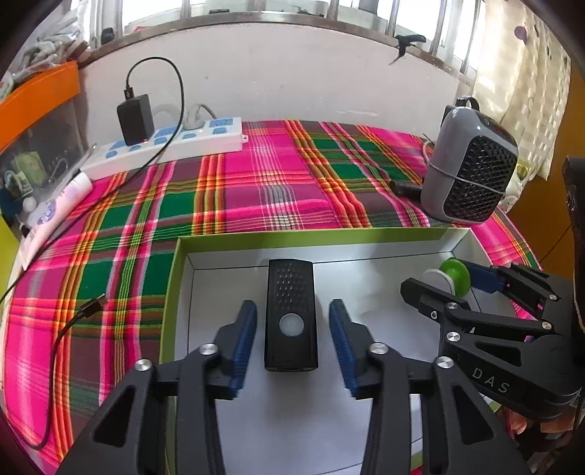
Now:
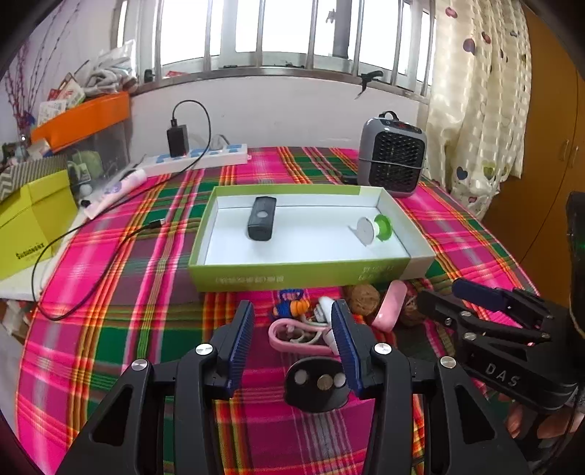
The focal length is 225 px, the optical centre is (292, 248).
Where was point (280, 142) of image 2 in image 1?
[286, 113]
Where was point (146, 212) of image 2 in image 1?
[83, 266]
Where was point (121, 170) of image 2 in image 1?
[72, 166]
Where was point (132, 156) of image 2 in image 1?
[90, 141]
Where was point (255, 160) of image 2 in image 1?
[254, 145]
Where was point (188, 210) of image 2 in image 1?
[141, 269]
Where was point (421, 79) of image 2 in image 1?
[460, 54]
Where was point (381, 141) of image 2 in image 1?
[475, 150]
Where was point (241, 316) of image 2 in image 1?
on the gripper
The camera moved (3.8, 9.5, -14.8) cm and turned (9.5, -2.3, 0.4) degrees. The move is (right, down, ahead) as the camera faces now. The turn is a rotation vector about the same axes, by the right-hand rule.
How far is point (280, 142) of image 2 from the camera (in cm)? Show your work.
Same point in image 1: (286, 113)
Lens distortion: too large to triangulate
Depth ≈ 58.7 cm
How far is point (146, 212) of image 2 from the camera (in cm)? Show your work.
Same point in image 1: (83, 266)
Lens distortion: too large to triangulate
Depth ≈ 28.9 cm
